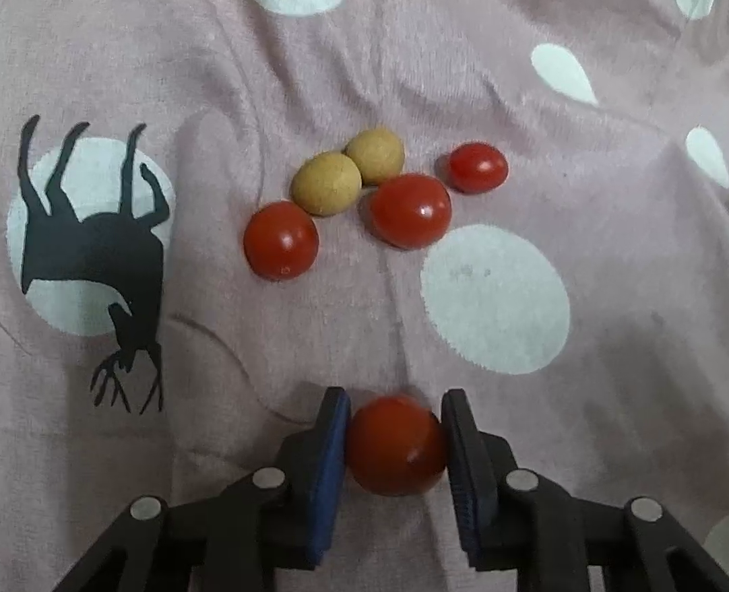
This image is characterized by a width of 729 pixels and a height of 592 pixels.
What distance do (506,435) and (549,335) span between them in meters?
0.05

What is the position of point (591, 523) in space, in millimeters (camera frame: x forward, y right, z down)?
(63, 43, 45)

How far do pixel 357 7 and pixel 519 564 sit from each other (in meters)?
0.21

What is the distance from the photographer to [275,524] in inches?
2.77

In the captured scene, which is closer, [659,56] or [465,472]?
[465,472]

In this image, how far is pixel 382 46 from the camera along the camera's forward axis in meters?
0.17

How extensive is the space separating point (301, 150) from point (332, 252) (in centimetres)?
5.2

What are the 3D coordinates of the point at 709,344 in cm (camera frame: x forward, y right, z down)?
(16.5, 18.5, 2.7)

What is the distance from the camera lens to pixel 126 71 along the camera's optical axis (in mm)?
122

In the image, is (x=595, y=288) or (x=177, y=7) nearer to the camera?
(x=177, y=7)

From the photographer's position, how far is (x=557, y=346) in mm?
157

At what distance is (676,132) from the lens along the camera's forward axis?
0.915ft

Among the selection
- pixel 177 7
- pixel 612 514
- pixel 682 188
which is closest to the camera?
pixel 612 514

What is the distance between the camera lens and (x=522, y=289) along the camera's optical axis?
0.17 meters

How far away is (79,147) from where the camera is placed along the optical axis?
0.12 m

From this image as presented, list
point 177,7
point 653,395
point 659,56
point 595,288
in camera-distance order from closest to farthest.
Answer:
point 177,7, point 653,395, point 595,288, point 659,56

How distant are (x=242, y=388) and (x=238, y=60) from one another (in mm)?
127

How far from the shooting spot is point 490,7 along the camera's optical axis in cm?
20.2

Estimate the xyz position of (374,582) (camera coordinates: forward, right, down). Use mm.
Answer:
(100, 1, 84)

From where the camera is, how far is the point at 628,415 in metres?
0.14

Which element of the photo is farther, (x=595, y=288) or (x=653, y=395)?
(x=595, y=288)

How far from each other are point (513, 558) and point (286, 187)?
0.503 ft

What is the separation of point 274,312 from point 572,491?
0.415 feet
